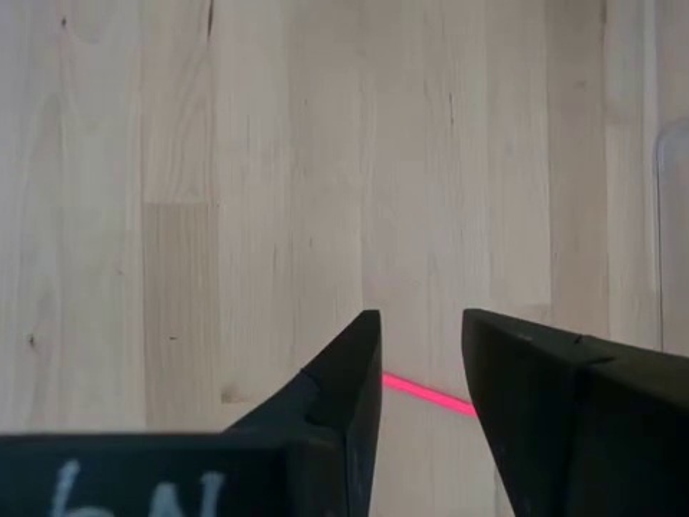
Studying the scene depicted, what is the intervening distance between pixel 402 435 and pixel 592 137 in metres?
0.263

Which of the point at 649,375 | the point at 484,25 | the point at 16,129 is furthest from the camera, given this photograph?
the point at 484,25

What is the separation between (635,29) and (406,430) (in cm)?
35.3

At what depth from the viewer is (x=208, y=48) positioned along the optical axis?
0.314 m

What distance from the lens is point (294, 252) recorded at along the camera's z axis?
1.044ft

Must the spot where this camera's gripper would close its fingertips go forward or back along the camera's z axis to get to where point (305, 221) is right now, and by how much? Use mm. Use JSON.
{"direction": "forward", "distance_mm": 211}

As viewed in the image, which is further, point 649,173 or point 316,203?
point 649,173

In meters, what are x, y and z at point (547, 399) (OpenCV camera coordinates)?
(0.030, 0.021, 0.067)

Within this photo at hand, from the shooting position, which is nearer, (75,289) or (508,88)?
(75,289)

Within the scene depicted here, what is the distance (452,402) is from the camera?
1.070 ft

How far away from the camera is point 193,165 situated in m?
0.312

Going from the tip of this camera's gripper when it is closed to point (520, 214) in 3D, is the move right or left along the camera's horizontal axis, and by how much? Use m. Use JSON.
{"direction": "right", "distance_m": 0.112}

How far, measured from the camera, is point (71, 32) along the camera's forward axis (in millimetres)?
305

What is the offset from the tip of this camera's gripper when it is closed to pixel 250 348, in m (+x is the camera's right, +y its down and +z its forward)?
(-0.079, 0.041, 0.206)

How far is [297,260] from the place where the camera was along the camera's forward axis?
318 mm

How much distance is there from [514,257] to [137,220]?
26.0 centimetres

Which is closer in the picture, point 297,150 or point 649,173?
point 297,150

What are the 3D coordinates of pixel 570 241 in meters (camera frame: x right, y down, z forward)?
(0.170, -0.012, 0.341)

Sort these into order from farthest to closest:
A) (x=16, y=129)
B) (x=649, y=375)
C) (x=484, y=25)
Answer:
(x=484, y=25) > (x=16, y=129) > (x=649, y=375)

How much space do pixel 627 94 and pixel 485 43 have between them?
0.121 meters

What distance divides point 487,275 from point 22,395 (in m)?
0.313

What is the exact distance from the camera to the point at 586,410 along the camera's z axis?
58 mm

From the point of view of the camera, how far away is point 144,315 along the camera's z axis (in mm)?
307

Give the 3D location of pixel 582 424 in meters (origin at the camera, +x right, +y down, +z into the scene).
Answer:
(0.031, 0.022, 0.058)

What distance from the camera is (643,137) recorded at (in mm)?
349

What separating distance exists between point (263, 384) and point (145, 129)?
0.599 ft

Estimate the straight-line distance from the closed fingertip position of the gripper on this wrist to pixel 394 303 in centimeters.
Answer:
21.8
